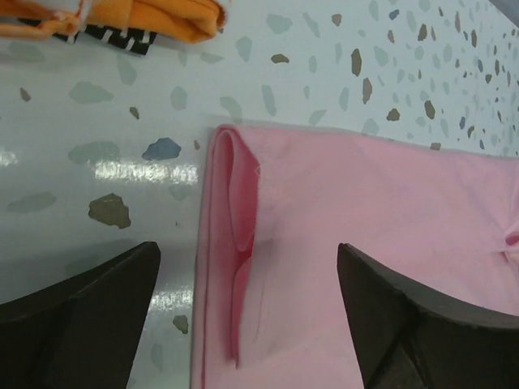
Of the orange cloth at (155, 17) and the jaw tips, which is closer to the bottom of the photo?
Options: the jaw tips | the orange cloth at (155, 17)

the jaw tips

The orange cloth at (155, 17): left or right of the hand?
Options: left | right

left

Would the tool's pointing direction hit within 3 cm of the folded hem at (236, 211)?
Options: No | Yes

Yes

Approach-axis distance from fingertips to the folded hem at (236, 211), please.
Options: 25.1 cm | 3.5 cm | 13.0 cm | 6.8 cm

3.5 cm

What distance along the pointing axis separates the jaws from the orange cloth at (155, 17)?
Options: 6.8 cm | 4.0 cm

6.8 cm

